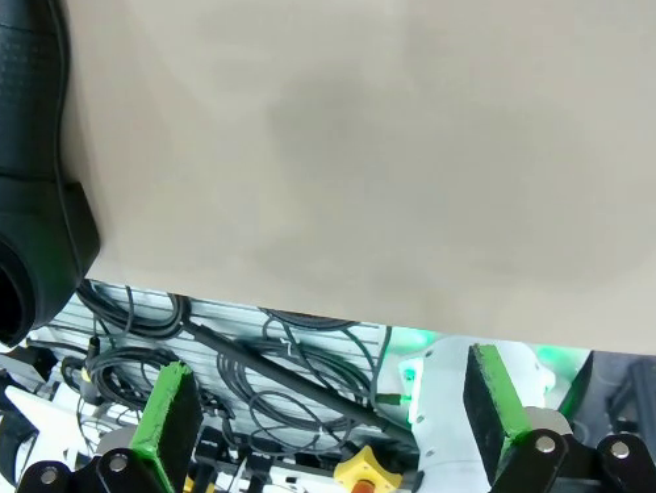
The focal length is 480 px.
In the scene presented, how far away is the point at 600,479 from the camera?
0.276ft

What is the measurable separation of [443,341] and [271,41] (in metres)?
0.390

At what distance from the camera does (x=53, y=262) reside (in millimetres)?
260

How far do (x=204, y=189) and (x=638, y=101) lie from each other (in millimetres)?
233

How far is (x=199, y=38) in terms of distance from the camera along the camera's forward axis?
0.680ft

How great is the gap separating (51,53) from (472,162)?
22.5 cm

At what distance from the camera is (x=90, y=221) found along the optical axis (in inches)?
11.92

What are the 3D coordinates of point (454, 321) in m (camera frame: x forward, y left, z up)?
(0.293, -0.080, -0.047)

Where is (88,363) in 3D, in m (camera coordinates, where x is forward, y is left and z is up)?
(0.700, 0.394, -0.191)

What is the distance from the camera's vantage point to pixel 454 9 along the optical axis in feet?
0.570

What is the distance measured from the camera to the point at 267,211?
26.9cm

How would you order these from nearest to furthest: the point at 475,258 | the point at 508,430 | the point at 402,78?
the point at 508,430 → the point at 402,78 → the point at 475,258

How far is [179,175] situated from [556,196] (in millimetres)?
207

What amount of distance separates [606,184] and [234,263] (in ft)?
0.739

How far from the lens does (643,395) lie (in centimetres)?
146.4

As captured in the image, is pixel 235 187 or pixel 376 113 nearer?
pixel 376 113

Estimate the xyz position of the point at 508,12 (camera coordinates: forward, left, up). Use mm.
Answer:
(168, -73, 96)

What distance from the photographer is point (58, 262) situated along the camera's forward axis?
264 millimetres

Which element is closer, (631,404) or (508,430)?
(508,430)

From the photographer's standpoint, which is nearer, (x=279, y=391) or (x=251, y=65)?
(x=251, y=65)

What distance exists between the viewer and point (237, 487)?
79.4 cm

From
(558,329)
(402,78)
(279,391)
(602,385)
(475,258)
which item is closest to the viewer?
(402,78)

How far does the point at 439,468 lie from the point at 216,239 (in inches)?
11.63
